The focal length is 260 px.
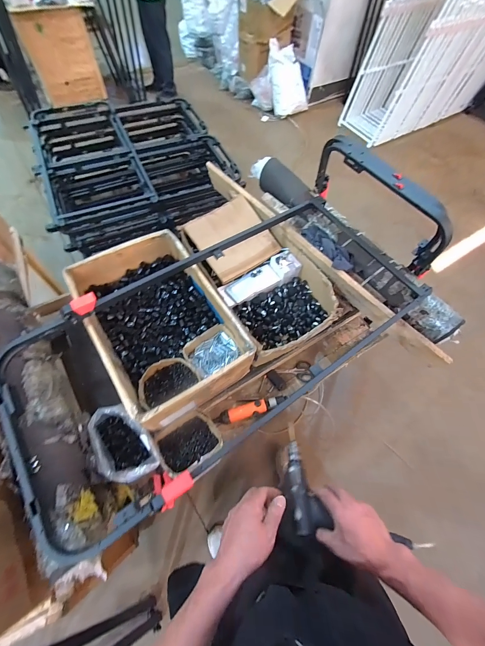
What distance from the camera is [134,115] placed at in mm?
1850

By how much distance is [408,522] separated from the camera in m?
1.36

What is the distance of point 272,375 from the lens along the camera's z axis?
34.69 inches

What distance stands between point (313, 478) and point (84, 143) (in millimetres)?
2554

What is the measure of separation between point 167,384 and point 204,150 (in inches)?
68.68

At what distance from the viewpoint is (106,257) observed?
32.58 inches

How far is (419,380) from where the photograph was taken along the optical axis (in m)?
1.54

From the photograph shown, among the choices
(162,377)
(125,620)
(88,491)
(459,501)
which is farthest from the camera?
(459,501)

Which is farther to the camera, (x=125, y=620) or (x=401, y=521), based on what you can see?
(x=401, y=521)

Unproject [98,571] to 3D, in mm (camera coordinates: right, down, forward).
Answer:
(-279, 479, 513)

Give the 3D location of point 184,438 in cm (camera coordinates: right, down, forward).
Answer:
(-16.4, 32.6, 75.0)

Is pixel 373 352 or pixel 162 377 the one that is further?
pixel 373 352

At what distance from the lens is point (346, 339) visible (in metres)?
0.97

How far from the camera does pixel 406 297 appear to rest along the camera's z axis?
2.628 ft

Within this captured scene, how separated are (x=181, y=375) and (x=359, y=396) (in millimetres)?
1238

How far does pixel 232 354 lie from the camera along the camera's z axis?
822 mm

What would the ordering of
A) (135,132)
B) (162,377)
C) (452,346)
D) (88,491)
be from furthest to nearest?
1. (135,132)
2. (452,346)
3. (162,377)
4. (88,491)

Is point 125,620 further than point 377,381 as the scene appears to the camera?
No

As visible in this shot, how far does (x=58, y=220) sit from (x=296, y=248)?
113.2 cm

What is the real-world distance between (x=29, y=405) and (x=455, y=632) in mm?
822

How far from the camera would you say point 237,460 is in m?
1.34

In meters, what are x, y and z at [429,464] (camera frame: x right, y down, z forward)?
(0.991, 0.749, 1.403)

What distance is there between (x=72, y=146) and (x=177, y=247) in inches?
64.75
